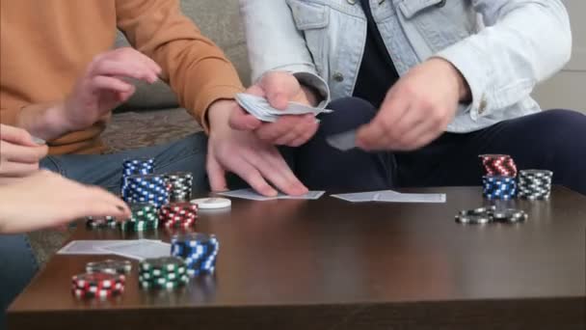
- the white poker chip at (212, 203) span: 5 centimetres
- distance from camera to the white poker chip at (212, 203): 156 centimetres
